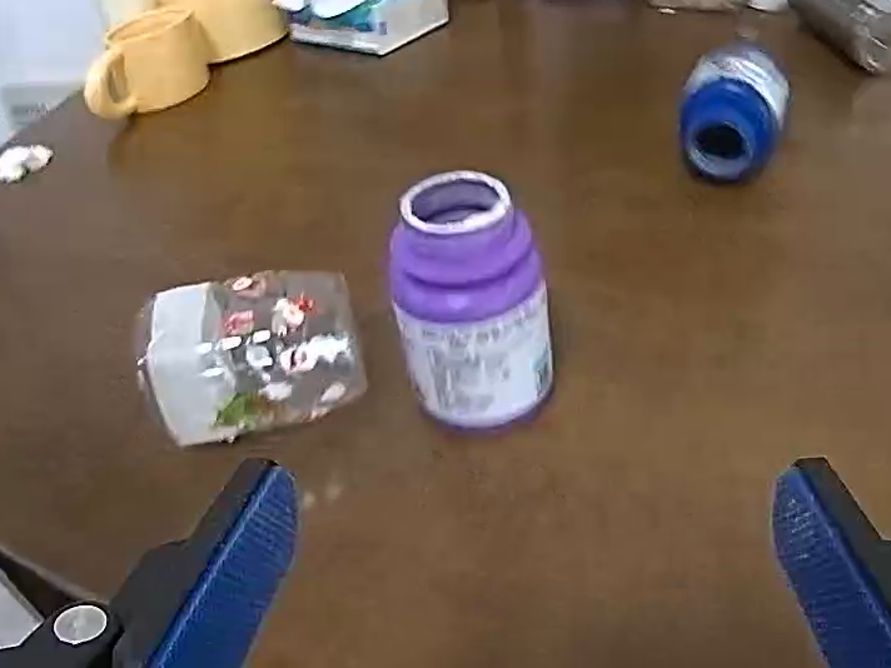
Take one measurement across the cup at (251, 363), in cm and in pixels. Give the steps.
Actual size ≈ 6.8 cm
Edge pixels: (234, 277), (265, 431)
Size in pixels = √((265 − 234)² + (431 − 277)²) = 157 px
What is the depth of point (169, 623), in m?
0.070
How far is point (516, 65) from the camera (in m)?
0.657
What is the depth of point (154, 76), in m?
0.639
